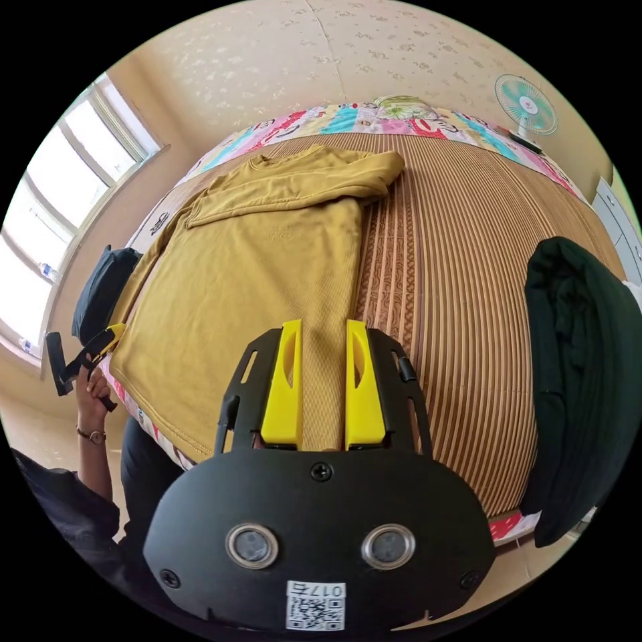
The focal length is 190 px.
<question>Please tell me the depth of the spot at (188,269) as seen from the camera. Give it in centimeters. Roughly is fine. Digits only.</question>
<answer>28</answer>
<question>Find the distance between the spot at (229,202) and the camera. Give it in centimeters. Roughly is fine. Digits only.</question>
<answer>32</answer>
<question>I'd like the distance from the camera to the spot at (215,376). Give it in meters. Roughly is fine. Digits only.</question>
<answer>0.20</answer>
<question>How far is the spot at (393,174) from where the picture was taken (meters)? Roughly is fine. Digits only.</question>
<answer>0.23</answer>
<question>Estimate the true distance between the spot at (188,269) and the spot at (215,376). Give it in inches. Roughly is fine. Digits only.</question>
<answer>8</answer>
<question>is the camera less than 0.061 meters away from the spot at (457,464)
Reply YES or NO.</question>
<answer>NO.</answer>
